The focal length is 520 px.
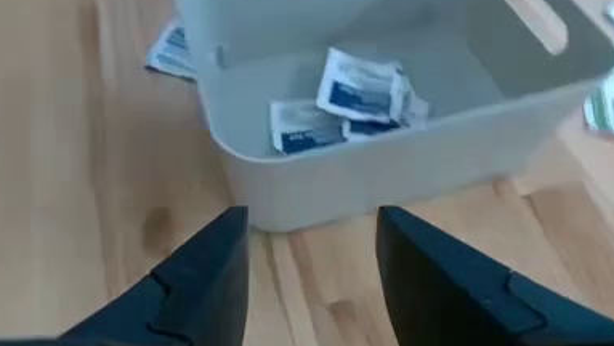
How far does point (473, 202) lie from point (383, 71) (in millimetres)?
99

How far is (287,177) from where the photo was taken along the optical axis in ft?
0.716

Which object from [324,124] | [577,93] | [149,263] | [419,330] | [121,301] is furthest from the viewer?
[324,124]

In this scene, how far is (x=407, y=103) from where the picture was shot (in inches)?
12.55

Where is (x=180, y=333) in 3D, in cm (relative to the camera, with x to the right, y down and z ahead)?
(-1.4, 1.8, 5.9)

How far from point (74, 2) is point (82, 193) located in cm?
17.2

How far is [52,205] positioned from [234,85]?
0.130m

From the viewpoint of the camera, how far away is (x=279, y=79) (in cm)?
33.3

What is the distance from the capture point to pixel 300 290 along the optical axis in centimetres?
26.4

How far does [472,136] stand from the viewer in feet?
0.796

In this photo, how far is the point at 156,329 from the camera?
5.9 centimetres

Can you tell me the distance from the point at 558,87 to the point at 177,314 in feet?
0.903

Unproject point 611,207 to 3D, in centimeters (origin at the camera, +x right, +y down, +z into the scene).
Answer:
(16.6, 1.8, 29.7)

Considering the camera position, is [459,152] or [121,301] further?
[459,152]

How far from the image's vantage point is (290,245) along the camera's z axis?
277mm

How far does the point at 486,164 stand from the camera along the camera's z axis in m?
0.281

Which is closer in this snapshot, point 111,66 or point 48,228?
point 48,228

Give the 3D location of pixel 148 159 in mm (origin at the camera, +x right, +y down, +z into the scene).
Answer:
(-94, -8, 302)

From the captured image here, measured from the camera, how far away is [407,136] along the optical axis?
22.0 centimetres

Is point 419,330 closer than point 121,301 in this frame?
No

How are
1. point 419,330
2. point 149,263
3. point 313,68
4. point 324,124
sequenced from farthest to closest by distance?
point 313,68 → point 324,124 → point 149,263 → point 419,330

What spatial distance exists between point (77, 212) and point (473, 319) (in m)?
0.259

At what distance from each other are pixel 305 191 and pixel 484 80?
168 mm
